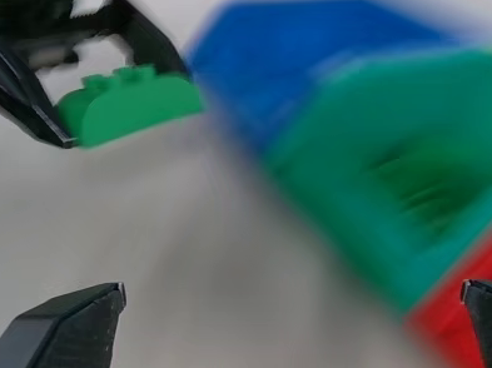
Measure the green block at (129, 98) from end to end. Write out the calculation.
Actual span ≈ 5.9 cm
Edge pixels: (63, 121), (188, 79)
Apparent span = √((188 - 63)² + (121 - 79)²) = 132 px
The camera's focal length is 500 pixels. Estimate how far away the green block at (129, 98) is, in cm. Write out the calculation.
Distance = focal length · actual span / apparent span = 500 · 5.9 / 132 = 22.3 cm
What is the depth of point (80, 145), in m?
0.205
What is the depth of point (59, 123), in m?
0.199
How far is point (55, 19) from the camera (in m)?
0.229
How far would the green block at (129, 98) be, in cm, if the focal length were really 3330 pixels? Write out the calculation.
Distance = focal length · actual span / apparent span = 3330 · 5.9 / 132 = 148.8 cm
